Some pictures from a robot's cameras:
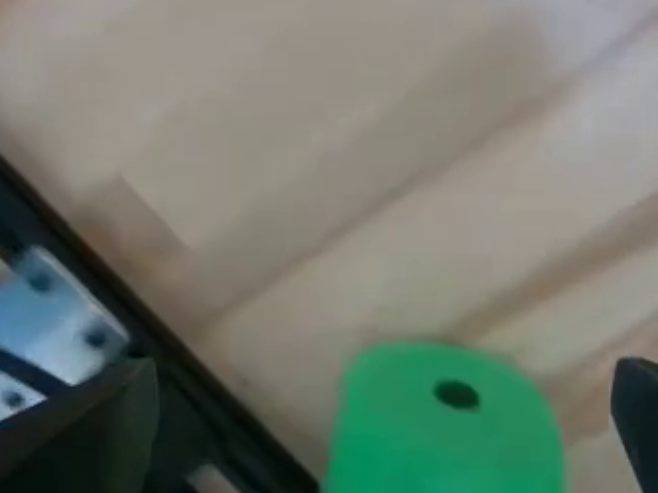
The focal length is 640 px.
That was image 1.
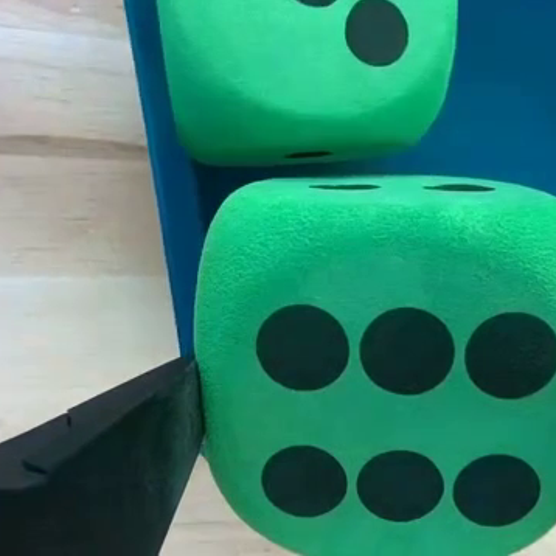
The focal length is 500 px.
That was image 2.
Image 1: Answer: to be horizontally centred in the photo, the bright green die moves left.
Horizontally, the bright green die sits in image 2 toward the right.
